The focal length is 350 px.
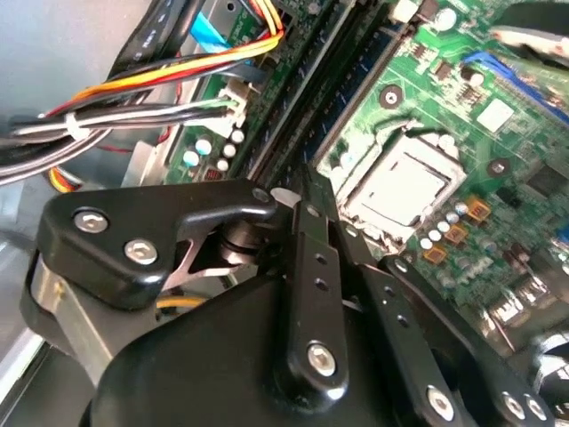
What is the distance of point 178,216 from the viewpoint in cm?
9.0

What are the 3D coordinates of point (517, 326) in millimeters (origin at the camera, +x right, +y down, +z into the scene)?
(164, 81, 244)

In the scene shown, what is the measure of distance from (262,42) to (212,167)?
0.245 ft

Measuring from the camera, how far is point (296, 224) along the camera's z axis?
4.47 inches

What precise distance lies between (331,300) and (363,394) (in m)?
0.02

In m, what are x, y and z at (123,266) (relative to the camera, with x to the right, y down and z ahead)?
(-0.032, 0.011, 0.069)

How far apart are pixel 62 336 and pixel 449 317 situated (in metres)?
0.10

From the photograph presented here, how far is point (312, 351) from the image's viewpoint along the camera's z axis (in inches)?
2.60

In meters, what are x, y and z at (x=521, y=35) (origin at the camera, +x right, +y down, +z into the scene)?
(0.079, -0.058, 0.116)

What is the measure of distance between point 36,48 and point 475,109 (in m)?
0.22

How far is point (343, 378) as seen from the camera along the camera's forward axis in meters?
0.06

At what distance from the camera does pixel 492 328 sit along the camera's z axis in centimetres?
25.1

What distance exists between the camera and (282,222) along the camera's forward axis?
0.395 ft

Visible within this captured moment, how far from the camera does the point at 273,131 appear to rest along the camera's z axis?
156mm

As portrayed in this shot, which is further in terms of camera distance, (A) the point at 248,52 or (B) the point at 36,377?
(B) the point at 36,377

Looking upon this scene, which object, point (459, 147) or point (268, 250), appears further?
point (459, 147)

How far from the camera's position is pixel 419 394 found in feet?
0.22

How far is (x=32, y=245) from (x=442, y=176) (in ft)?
0.64

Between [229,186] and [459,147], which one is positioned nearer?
[229,186]

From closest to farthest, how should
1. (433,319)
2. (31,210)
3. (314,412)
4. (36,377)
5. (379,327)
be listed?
(314,412) → (379,327) → (433,319) → (31,210) → (36,377)

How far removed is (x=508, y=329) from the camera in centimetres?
24.6

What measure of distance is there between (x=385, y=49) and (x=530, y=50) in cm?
4.9

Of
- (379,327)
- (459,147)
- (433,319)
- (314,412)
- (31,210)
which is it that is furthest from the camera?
(459,147)
